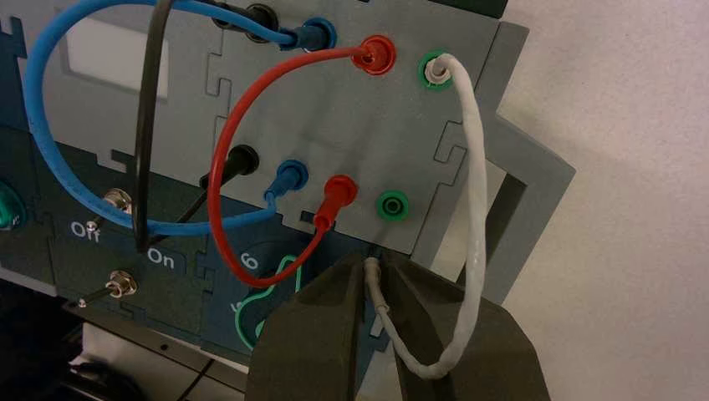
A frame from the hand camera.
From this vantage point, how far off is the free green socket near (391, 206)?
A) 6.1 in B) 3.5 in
A)
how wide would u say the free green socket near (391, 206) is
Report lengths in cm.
1.3 cm
